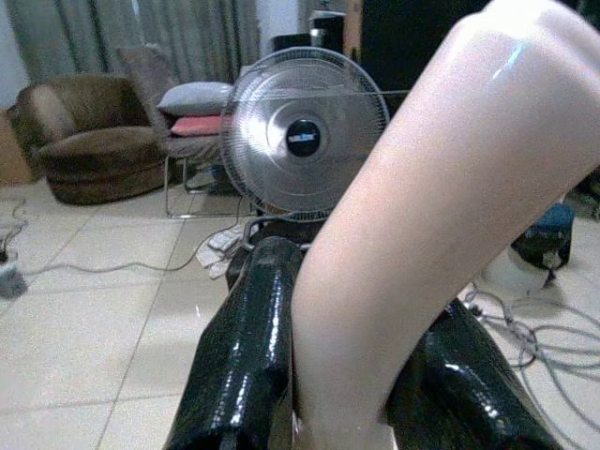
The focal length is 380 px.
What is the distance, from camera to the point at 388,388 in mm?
64

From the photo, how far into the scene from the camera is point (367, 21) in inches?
40.89

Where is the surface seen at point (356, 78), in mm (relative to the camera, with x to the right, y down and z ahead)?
(141, -348, 936)

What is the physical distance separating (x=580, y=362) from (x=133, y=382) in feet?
3.858

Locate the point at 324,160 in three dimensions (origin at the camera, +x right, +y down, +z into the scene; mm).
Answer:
(64, -148, 955)

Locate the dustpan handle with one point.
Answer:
(412, 205)

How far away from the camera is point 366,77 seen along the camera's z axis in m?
0.923

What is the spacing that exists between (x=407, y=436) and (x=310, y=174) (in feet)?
2.999

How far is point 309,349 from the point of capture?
0.062 meters

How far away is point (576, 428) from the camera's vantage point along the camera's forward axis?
2.770 feet

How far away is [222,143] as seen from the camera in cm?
94.9

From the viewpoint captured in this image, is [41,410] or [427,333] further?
[41,410]

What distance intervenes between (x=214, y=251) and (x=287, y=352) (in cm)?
149.1

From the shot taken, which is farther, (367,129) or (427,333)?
(367,129)

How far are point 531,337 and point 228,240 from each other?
1.053 meters

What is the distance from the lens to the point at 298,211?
100.3cm

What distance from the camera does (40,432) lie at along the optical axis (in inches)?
35.71
